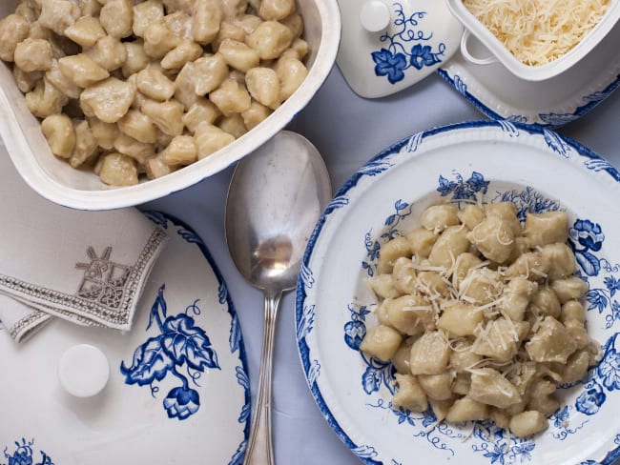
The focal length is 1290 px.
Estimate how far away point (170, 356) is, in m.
0.888
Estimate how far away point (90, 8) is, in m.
0.800
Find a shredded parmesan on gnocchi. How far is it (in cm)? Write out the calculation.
Position in the image: (482, 314)
Edges: (428, 208), (537, 431)
Apparent size = √((537 − 428)² + (431 − 208)²) = 248 px
Physical size ≈ 16.0 cm
Distance from the camera = focal length × physical size / apparent size = 1290 × 16.0 / 248 = 83.2 cm
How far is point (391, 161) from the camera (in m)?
0.845
